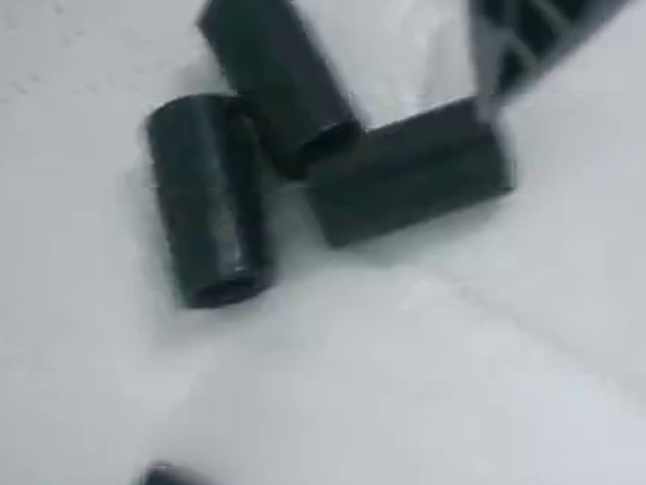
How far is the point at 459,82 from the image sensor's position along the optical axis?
0.213 metres

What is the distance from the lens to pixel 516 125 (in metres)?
0.202

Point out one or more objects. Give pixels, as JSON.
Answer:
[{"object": "sleeves", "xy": [209, 196]}]

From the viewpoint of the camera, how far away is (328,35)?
0.703 ft

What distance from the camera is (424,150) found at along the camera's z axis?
18.6cm
